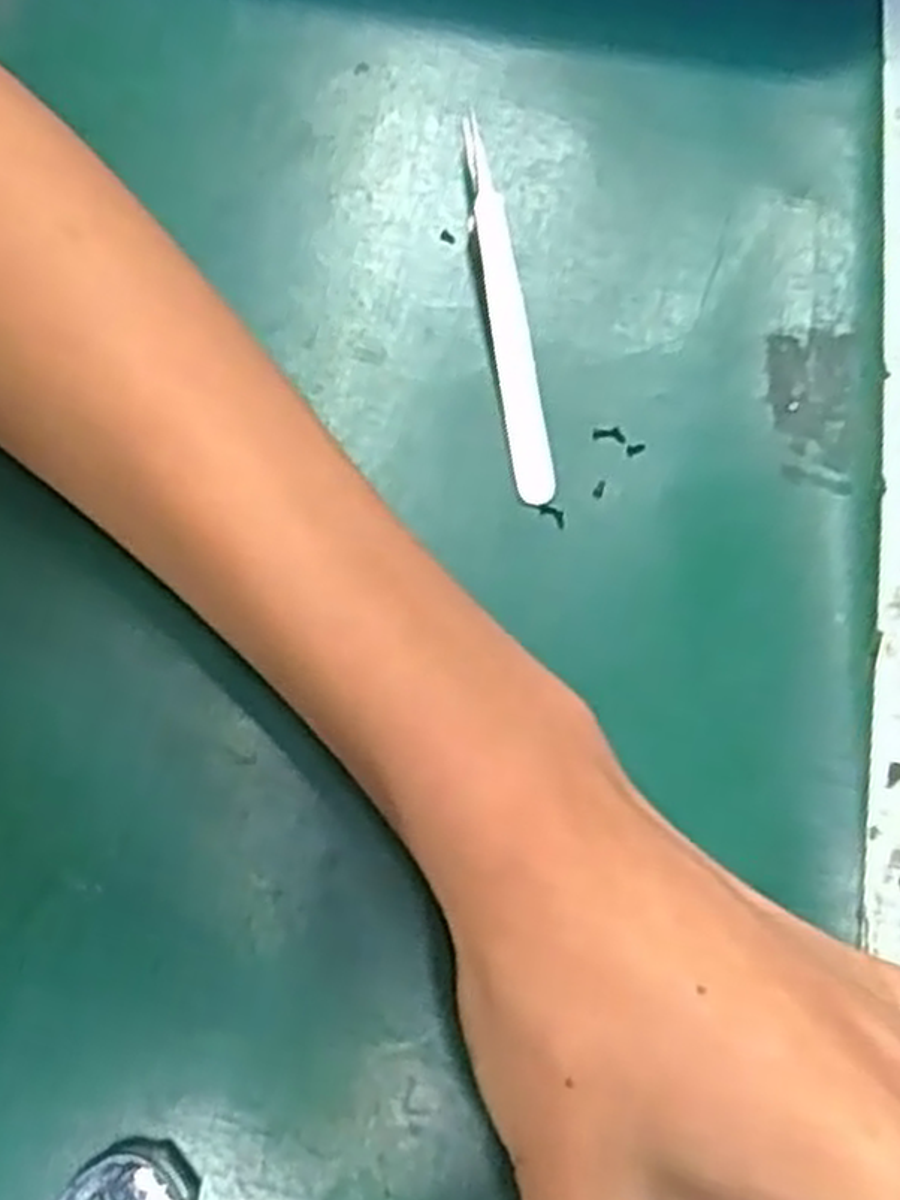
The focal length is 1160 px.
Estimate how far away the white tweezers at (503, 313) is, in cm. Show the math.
Edges: (468, 118), (540, 510)
True span parallel to the image plane ≈ 10.5 cm
Span in pixels = √((540 - 468)² + (510 - 118)²) = 399 px
Distance = focal length · true span / span in pixels = 1160 · 10.5 / 399 = 30.5 cm
